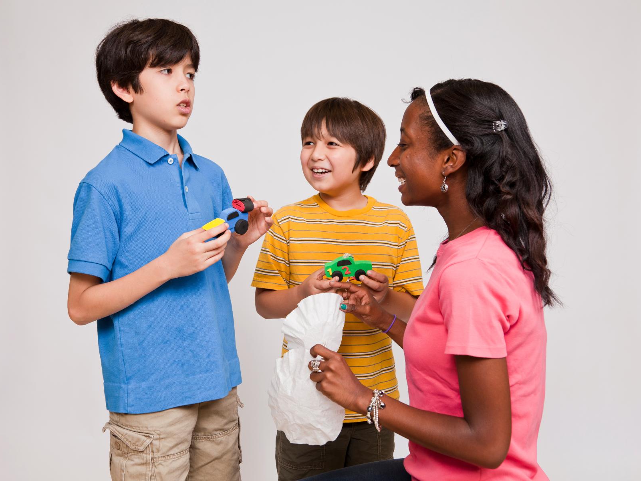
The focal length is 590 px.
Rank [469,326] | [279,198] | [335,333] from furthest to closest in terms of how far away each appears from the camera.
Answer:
[279,198] > [335,333] > [469,326]

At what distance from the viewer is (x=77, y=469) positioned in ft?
9.40

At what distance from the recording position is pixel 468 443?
1.16m

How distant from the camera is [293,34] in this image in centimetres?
296

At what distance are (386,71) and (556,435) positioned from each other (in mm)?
2129

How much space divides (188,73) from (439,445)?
1.14 metres

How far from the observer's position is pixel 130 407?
1412 mm

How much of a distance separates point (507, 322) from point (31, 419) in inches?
109

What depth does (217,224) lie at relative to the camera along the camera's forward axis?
4.78 feet

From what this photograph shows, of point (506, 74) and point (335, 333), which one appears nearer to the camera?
point (335, 333)

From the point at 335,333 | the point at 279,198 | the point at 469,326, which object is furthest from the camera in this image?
the point at 279,198

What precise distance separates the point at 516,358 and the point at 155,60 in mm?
1149

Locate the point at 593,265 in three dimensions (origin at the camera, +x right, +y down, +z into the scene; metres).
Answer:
(1.49, 0.14, 3.21)

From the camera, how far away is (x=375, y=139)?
202cm

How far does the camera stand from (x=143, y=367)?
144 cm

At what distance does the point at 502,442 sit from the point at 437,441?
0.13 meters

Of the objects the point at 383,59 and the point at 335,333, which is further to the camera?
the point at 383,59

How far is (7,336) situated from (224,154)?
1497 mm

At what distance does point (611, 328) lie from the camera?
128 inches

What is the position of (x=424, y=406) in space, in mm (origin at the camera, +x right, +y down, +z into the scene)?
(236, 378, 1339)

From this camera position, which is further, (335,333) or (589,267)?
(589,267)

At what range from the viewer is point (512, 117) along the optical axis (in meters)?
1.32

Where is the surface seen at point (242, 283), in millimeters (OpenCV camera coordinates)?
(-366, 205, 2758)
